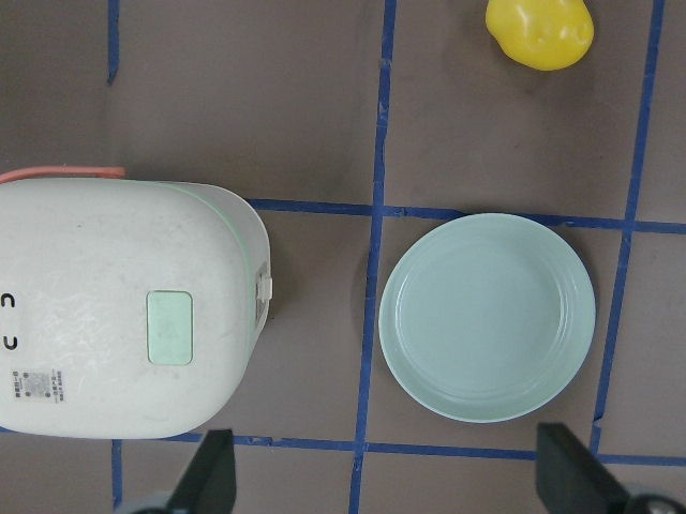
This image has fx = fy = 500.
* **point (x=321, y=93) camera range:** 45.0 cm
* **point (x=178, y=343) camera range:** 29.3 cm
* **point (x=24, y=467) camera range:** 50.8 cm
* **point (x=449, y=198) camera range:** 46.6 cm
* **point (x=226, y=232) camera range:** 30.5 cm
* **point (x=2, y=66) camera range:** 44.2 cm
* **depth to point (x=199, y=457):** 12.8 cm
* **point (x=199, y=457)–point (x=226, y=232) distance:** 19.2 cm
